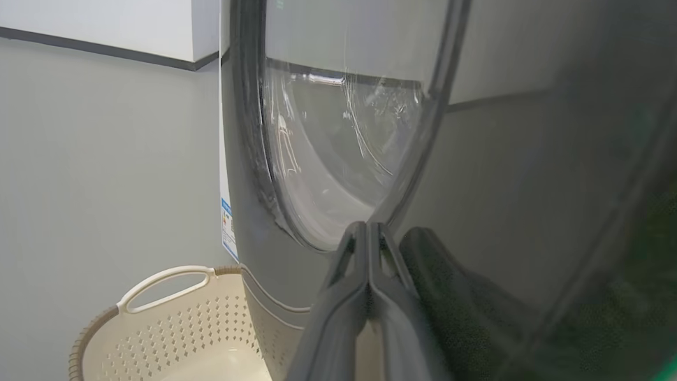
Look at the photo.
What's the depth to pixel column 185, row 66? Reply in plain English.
Approximately 137.8 cm.

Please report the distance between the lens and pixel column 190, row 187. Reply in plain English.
76.7 cm.

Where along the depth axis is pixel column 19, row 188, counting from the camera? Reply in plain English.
I'd say 69.6 cm.

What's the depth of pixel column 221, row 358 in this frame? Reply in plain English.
48.1 cm from the camera.

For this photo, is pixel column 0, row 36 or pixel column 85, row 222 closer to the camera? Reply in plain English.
Should be pixel column 85, row 222.

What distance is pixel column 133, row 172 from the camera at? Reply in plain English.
About 78.0 cm.

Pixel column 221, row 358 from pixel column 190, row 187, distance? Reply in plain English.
The distance is about 40.5 cm.

